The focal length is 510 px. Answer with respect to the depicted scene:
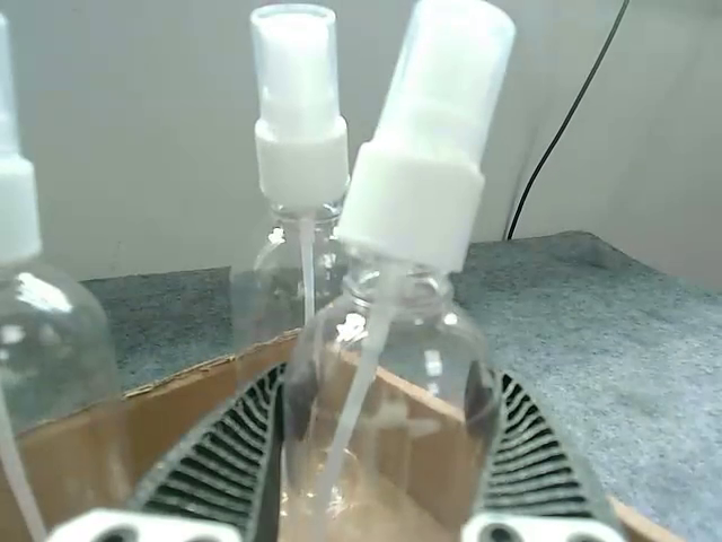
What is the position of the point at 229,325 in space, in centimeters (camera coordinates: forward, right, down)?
(28.0, -8.0, 3.0)

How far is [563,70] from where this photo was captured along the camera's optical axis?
40.7 cm

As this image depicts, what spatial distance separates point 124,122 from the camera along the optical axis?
0.991 ft

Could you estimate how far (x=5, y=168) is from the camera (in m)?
0.09

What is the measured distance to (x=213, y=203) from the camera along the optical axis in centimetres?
34.2

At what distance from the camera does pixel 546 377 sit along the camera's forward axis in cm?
25.4

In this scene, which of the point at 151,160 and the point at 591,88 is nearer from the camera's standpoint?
the point at 151,160

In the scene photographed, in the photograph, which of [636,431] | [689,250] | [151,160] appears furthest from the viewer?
[689,250]

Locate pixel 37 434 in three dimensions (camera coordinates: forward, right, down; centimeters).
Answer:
(9.7, -6.4, 3.1)

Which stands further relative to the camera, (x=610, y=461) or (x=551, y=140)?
(x=551, y=140)

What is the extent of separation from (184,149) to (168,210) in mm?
41

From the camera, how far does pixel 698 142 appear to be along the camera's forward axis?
19.67 inches

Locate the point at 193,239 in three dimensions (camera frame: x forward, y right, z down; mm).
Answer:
(345, -123, -21)

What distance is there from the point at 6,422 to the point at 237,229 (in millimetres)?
270

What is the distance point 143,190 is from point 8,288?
24.9 centimetres

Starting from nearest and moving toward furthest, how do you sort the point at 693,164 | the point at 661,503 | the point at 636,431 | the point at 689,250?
the point at 661,503 < the point at 636,431 < the point at 693,164 < the point at 689,250

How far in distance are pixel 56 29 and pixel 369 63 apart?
0.599 feet

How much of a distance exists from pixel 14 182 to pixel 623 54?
0.46 meters

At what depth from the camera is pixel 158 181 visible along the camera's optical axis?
322mm

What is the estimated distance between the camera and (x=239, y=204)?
13.74 inches

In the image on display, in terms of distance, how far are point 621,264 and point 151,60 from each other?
365 millimetres

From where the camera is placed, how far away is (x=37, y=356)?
9.4 centimetres

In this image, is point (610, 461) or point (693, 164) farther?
point (693, 164)
